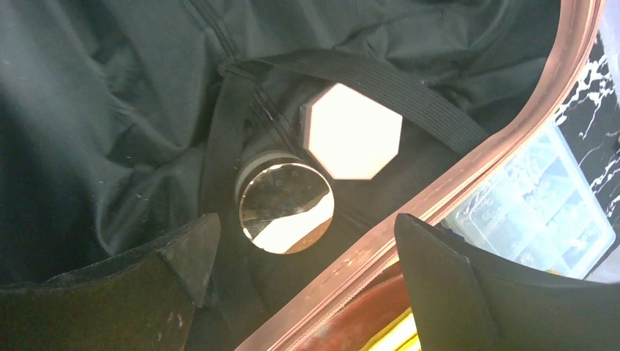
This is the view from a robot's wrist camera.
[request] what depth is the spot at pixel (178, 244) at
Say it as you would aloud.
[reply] ten centimetres
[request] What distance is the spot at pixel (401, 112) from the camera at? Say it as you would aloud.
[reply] twenty-one centimetres
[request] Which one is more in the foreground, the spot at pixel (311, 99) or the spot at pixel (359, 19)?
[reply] the spot at pixel (311, 99)
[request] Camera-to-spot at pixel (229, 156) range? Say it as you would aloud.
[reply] twenty-one centimetres
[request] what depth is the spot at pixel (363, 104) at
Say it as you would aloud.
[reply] twenty centimetres
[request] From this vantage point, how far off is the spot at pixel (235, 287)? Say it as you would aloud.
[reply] nineteen centimetres
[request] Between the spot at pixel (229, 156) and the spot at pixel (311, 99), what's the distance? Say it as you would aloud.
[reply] seven centimetres
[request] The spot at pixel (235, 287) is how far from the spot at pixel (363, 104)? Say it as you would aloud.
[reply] fourteen centimetres
